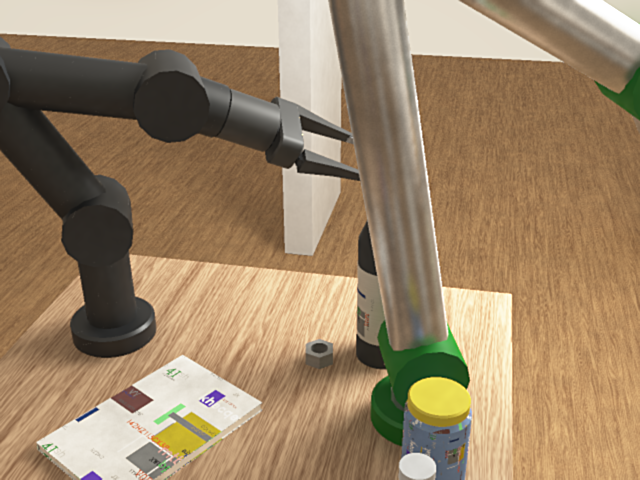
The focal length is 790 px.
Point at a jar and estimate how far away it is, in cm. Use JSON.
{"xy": [439, 425], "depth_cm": 79.2}
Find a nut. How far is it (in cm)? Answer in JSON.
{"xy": [319, 353], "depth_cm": 109.5}
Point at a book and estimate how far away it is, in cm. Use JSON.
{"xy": [151, 426], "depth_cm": 97.6}
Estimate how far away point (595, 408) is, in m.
2.085
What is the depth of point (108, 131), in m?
3.926
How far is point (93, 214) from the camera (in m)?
1.022
